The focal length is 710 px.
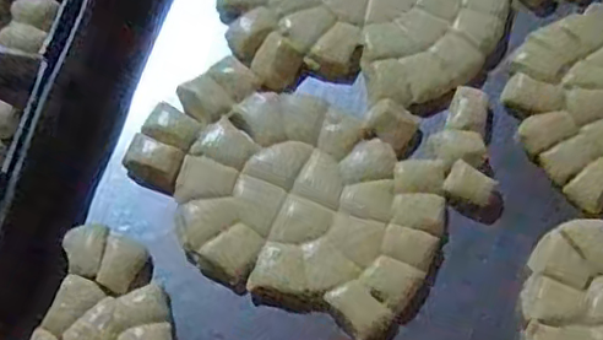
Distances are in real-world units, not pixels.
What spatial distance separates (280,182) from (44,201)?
6.86 inches

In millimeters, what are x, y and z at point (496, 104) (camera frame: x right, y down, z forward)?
(163, -53, 592)

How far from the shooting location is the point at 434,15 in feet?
2.016

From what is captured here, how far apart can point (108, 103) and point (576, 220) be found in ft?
1.273

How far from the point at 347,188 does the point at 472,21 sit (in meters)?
0.187

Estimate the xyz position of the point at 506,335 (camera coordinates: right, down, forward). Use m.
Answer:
(0.154, 0.124, 0.515)

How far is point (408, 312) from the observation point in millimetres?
523

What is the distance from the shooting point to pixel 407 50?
0.602 m

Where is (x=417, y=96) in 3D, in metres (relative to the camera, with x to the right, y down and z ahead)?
(0.096, -0.060, 0.590)

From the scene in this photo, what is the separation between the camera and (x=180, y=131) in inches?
22.64

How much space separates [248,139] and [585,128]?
27.2 cm

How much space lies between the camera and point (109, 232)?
1.788 feet

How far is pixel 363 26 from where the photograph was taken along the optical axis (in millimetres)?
611

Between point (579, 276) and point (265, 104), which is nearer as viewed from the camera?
point (579, 276)

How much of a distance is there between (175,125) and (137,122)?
0.032 meters

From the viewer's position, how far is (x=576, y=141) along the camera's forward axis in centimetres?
56.7

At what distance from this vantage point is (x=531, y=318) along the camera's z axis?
51.2 cm

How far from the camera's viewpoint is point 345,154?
564 mm

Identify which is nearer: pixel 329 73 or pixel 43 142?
pixel 43 142

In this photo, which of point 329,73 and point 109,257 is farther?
point 329,73

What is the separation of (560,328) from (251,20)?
0.353m
